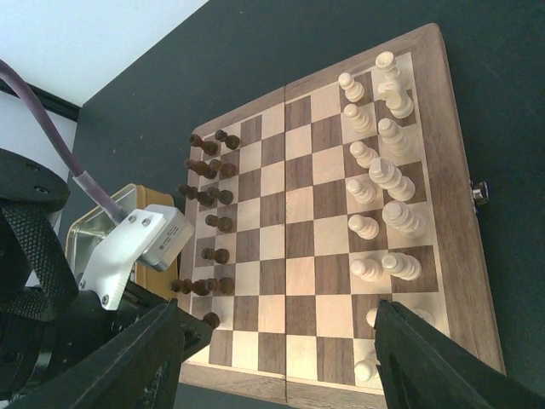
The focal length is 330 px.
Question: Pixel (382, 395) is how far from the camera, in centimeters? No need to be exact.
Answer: The depth is 21 centimeters.

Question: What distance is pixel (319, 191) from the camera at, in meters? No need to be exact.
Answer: 0.28 meters.

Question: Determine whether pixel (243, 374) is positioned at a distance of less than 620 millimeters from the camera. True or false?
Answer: True.

